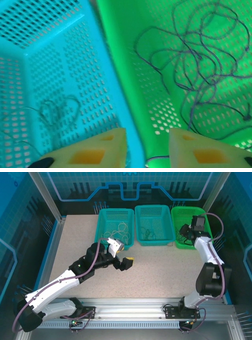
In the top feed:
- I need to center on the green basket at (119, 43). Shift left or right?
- Left, I think.
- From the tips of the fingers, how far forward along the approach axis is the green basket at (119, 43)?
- 5.5 inches ahead.
